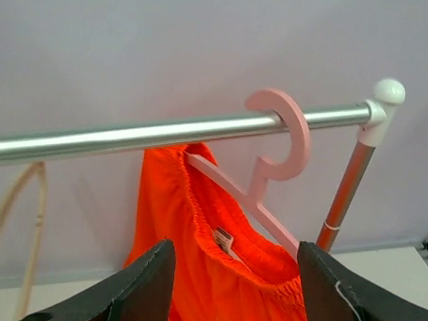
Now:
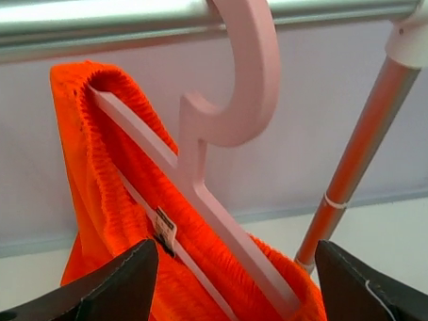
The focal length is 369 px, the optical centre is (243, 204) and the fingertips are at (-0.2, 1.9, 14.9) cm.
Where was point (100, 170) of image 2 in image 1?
[191, 199]
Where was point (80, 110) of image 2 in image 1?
[180, 163]
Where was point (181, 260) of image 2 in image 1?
[234, 260]
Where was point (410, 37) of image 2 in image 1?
[368, 132]
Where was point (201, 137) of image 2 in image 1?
[266, 176]
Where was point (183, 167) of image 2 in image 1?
[252, 193]
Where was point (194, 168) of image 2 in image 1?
[259, 193]
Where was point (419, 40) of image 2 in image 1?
[372, 133]
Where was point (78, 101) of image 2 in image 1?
[180, 158]
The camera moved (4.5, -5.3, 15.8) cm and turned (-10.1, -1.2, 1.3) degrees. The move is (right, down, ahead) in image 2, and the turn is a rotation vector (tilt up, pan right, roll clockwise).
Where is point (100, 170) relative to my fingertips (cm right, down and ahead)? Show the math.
In image 1: (191, 199)
Lens distortion: small
Corrected for the turn = (191, 199) rotated by (10.1, 1.2, -1.3) degrees = (197, 134)
Disparity in x = 197 - 100 = 97 px
Pixels from centre = 197 - 243 = -46 px
Depth = (focal length × move right - pixels from centre × move ahead) / disparity = (369 × 4.5 - (-46) × 15.8) / 97 = (1660.5 - (-726.8)) / 97 = 2387.3 / 97 = 24.6 cm
Right of the camera = (x - centre x) × depth / focal length = (100 - 243) × 24.6 / 369 = -9.5 cm
Down from the camera = (y - centre y) × depth / focal length = (170 - 204) × 24.6 / 369 = -2.3 cm
From the fingertips = (right, down, depth) - fingertips = (-9.5, -2.3, 24.6) - (-0.2, 1.9, 14.9) = (-9.3, -4.2, 9.7) cm
Between the fingers? no
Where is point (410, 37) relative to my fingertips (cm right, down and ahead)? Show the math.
In image 1: (368, 132)
Lens distortion: small
Corrected for the turn = (368, 132) rotated by (10.1, 1.2, -1.3) degrees = (381, 57)
Disparity in x = 381 - 410 = -29 px
Pixels from centre = 381 - 243 = 138 px
Depth = (focal length × move right - pixels from centre × move ahead) / disparity = (369 × 4.5 - 138 × 15.8) / (-29) = (1660.5 - 2180.4) / (-29) = -519.9 / (-29) = 17.9 cm
Right of the camera ≈ 8.2 cm
Down from the camera ≈ -8.3 cm
From the fingertips = (right, down, depth) - fingertips = (8.2, -8.3, 17.9) - (-0.2, 1.9, 14.9) = (8.4, -10.2, 3.0) cm
Between the fingers? no
